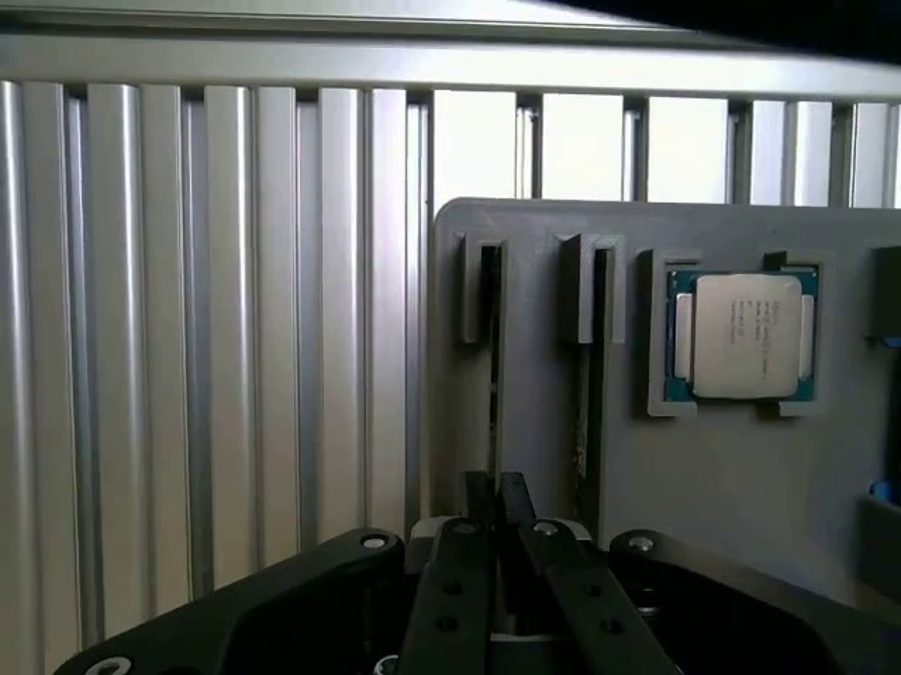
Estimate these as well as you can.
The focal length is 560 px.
<question>Range to the square silver processor chip at [742, 335]? Use millimetres.</question>
<answer>About 186 millimetres.</answer>
<question>Grasp planning: width of the square silver processor chip at [742, 335]? Use millimetres.</question>
<answer>About 38 millimetres.</answer>
<question>What distance separates the grey holder at [537, 449] from the square silver processor chip at [742, 335]? Use millimetres.</question>
<answer>About 80 millimetres.</answer>
<question>distance camera the grey holder at [537, 449]
Use millimetres.</question>
<answer>About 200 millimetres.</answer>
